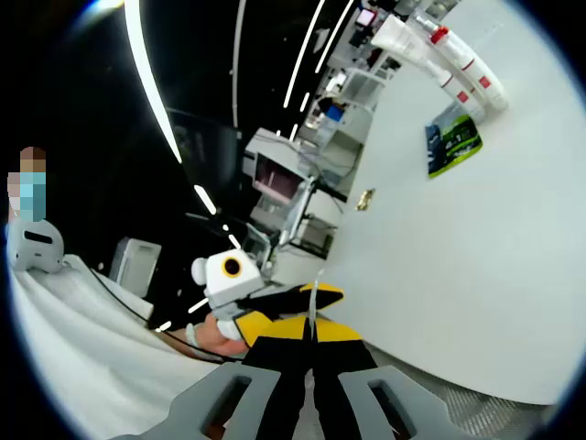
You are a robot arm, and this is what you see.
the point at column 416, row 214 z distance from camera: 26 cm
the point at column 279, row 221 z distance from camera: 508 cm
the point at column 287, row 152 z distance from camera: 425 cm
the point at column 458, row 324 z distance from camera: 12 cm
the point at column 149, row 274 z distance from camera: 230 cm
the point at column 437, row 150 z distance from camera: 25 cm
